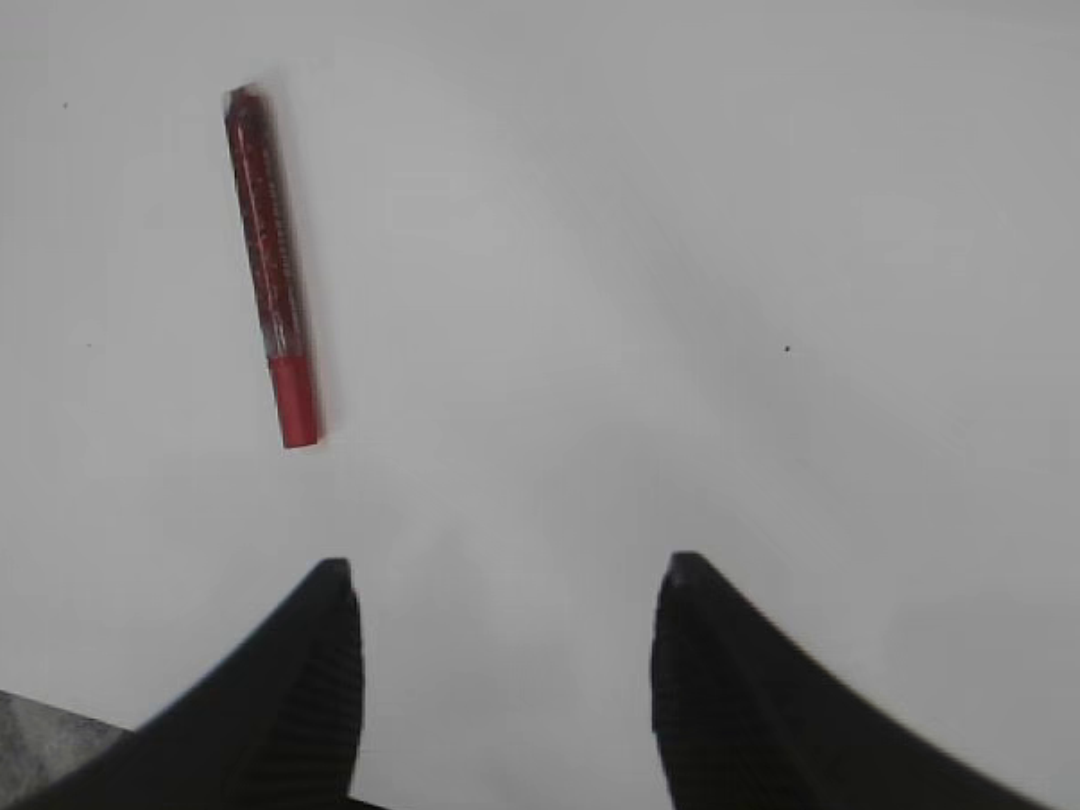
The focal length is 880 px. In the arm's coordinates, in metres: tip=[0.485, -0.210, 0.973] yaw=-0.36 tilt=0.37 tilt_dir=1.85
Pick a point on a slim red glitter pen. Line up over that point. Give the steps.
Slim red glitter pen: at (246, 117)
Where the gripper would land: (615, 400)
Gap right in the picture ≈ -0.131 m
Gap up in the picture ≈ 0.098 m
Picture right, in the arm's axes = (cos(yaw), sin(yaw)) = (cos(-0.36), sin(-0.36)) = (0.936, -0.352)
Picture up, in the arm's axes = (-sin(yaw), cos(yaw)) = (0.352, 0.936)
Move = gap right * picture right + gap up * picture up = -0.131 * (0.936, -0.352) + 0.098 * (0.352, 0.936) = (-0.088, 0.138) m
Goal = tip + move = (0.485, -0.210) + (-0.088, 0.138) = (0.397, -0.072) m
Distance to move = sqrt((-0.088)^2 + 0.138^2) = 0.164 m
Lined up before moving (within 0.02 m)? 0.164 >= 0.02, so no
